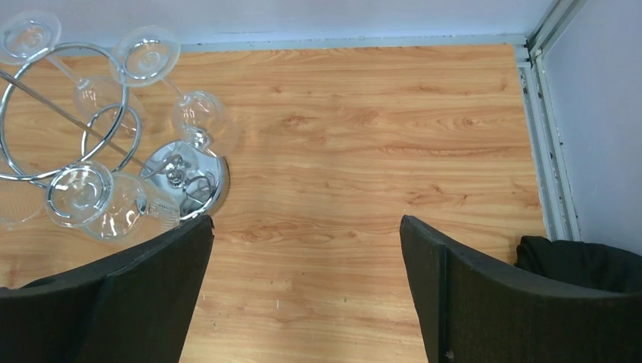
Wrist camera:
In which lateral direction, left or right, does the black cloth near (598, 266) sit relative to the gripper? Right
What's the approach-axis offset to the black cloth from the fingertips (cm)? 8.0 cm
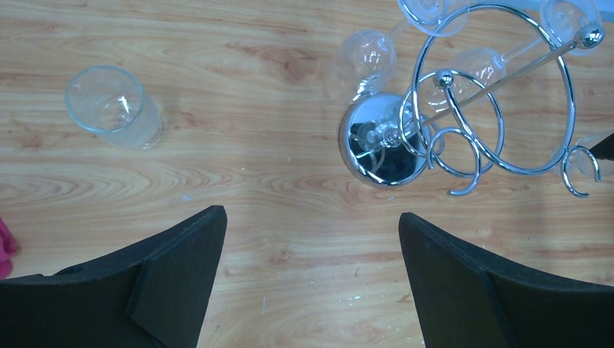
In which lateral direction, left or right, does the pink cloth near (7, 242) sit relative to the gripper? Left
What's the approach-axis offset to the pink cloth from the fingertips (cm)? 8.1 cm
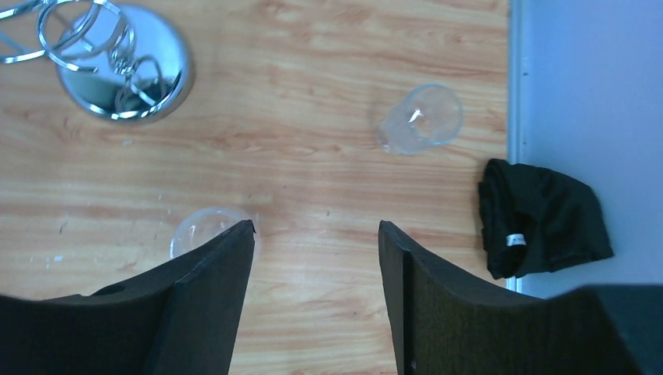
In which lateral direction, left or right, does the black cloth near (537, 205) sit relative to the gripper? Right
What's the approach-axis offset to the black cloth near (537, 205) from the fingertips (cm)? 17.0 cm
